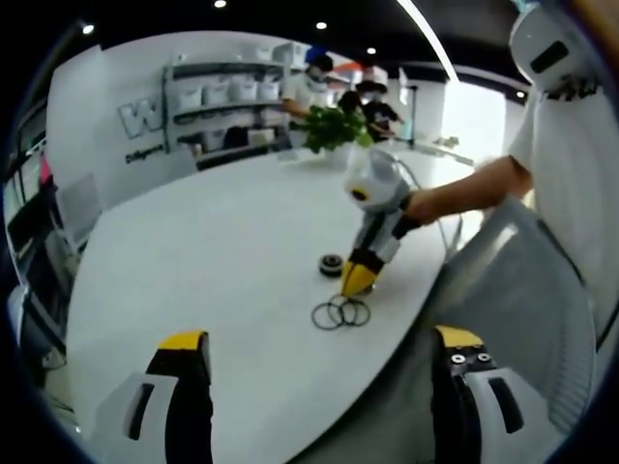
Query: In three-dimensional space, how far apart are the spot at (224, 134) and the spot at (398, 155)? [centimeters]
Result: about 190.4cm
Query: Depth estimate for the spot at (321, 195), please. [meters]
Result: about 0.625m
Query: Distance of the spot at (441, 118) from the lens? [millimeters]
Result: about 3719mm
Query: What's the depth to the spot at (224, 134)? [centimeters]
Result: about 202.9cm
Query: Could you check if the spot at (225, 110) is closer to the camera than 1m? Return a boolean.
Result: false
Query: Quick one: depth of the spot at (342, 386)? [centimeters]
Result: about 17.9cm
